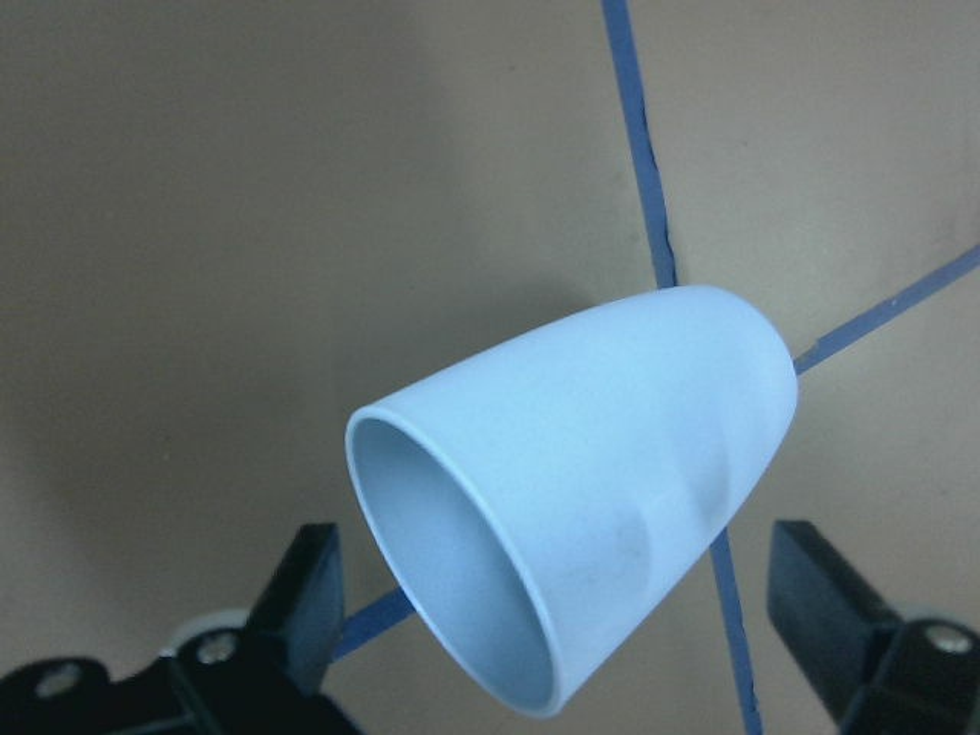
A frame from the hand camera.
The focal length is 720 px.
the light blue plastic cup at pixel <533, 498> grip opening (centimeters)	7
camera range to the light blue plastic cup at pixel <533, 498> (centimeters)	13
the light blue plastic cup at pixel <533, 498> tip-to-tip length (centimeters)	12
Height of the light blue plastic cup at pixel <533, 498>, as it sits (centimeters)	8
